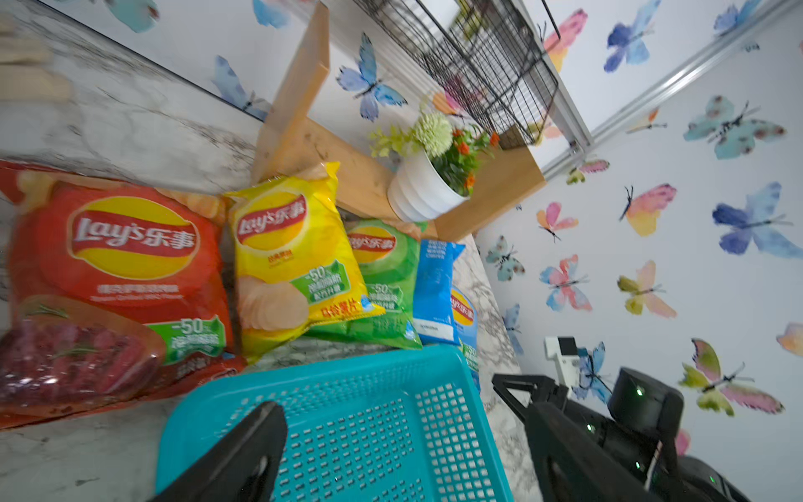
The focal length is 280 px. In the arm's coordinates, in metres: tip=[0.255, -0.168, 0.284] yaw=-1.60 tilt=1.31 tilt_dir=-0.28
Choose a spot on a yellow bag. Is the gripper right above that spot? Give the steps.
Yellow bag: at (302, 288)
Spot straight below the gripper: (191, 486)
Offset right in the picture ≈ 0.014 m
Offset up in the picture ≈ 0.150 m
Picture right, in the arm's axes = (cos(yaw), sin(yaw)) = (cos(-1.60), sin(-1.60)) = (-0.029, -1.000)
Picture up, in the arm's axes = (-sin(yaw), cos(yaw)) = (1.000, -0.029)
Move = offset right * picture right + offset up * picture up = 0.014 * (-0.029, -1.000) + 0.150 * (1.000, -0.029) = (0.150, -0.018) m
Goal = tip + move = (0.255, -0.168) + (0.150, -0.018) = (0.405, -0.186) m
Distance to move = sqrt(0.150^2 + (-0.018)^2) = 0.151 m
Lined up (within 0.02 m)? 0.151 >= 0.02, so no
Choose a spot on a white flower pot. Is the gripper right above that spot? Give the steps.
White flower pot: at (422, 197)
Spot straight below the gripper: (191, 486)
Offset right in the picture ≈ 0.146 m
Offset up in the picture ≈ 0.358 m
Picture right, in the arm's axes = (cos(yaw), sin(yaw)) = (cos(-1.60), sin(-1.60)) = (-0.029, -1.000)
Picture up, in the arm's axes = (-sin(yaw), cos(yaw)) = (1.000, -0.029)
Move = offset right * picture right + offset up * picture up = 0.146 * (-0.029, -1.000) + 0.358 * (1.000, -0.029) = (0.354, -0.156) m
Goal = tip + move = (0.255, -0.168) + (0.354, -0.156) = (0.609, -0.324) m
Distance to move = sqrt(0.354^2 + (-0.156)^2) = 0.387 m
Lined up (within 0.02 m)? 0.387 >= 0.02, so no
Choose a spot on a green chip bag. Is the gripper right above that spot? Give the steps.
Green chip bag: at (386, 249)
Spot straight below the gripper: (191, 486)
Offset right in the picture ≈ 0.108 m
Offset up in the picture ≈ 0.251 m
Picture right, in the arm's axes = (cos(yaw), sin(yaw)) = (cos(-1.60), sin(-1.60)) = (-0.029, -1.000)
Picture up, in the arm's axes = (-sin(yaw), cos(yaw)) = (1.000, -0.029)
Move = offset right * picture right + offset up * picture up = 0.108 * (-0.029, -1.000) + 0.251 * (1.000, -0.029) = (0.248, -0.115) m
Goal = tip + move = (0.255, -0.168) + (0.248, -0.115) = (0.503, -0.283) m
Distance to move = sqrt(0.248^2 + (-0.115)^2) = 0.273 m
Lined up (within 0.02 m)? 0.273 >= 0.02, so no
